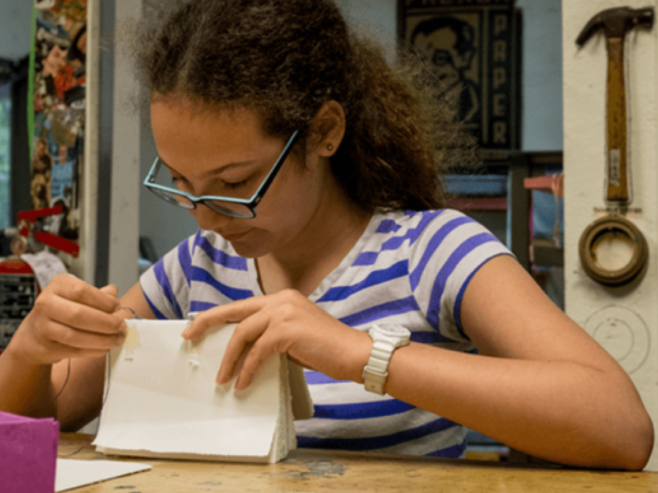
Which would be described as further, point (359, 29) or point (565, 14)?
point (565, 14)

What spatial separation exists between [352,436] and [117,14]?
166 centimetres

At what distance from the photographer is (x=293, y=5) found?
3.41 ft

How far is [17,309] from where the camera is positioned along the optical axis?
84.3 inches

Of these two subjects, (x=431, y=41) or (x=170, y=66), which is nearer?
(x=170, y=66)

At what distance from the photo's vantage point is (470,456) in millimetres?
2480

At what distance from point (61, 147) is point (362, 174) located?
1.34 metres

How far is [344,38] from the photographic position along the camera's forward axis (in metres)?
1.11

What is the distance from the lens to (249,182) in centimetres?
101

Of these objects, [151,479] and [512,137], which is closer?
[151,479]

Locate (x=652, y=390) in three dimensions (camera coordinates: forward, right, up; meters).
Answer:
(1.95, 0.80, -0.36)

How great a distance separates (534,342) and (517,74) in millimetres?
3842

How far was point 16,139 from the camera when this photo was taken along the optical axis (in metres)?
5.64

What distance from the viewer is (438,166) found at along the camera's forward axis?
4.30 ft

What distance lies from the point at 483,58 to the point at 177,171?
140 inches

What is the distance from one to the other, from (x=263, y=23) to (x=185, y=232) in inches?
118

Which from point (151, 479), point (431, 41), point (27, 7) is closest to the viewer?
point (151, 479)

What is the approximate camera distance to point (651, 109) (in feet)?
6.39

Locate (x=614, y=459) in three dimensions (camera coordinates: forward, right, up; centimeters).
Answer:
(85, 31, -23)

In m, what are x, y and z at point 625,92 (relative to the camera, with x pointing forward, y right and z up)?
(1.95, 0.73, 0.38)

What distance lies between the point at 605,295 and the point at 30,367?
1448 millimetres

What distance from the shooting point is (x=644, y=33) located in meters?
1.95

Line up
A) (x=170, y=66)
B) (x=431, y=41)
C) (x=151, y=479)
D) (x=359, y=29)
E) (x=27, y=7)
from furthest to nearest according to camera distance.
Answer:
1. (x=27, y=7)
2. (x=431, y=41)
3. (x=359, y=29)
4. (x=170, y=66)
5. (x=151, y=479)
